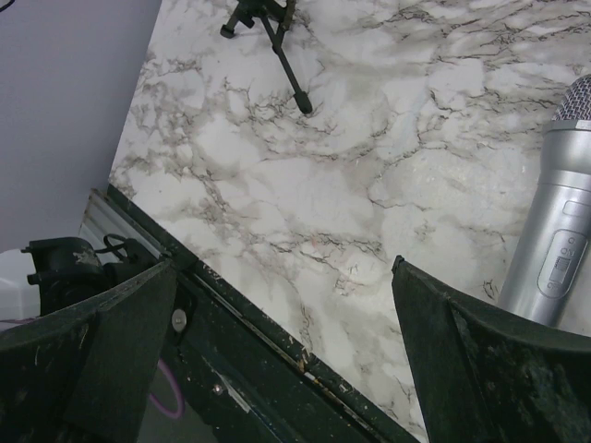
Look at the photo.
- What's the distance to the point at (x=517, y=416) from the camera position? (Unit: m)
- 0.068 metres.
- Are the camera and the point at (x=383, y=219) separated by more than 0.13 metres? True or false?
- True.
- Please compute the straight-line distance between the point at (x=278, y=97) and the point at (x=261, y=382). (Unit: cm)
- 30.0 centimetres.
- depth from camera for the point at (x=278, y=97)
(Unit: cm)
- 39.6 centimetres.
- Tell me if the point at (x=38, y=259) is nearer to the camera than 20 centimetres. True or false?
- False.
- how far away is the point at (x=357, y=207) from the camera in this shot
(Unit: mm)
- 317 millimetres.
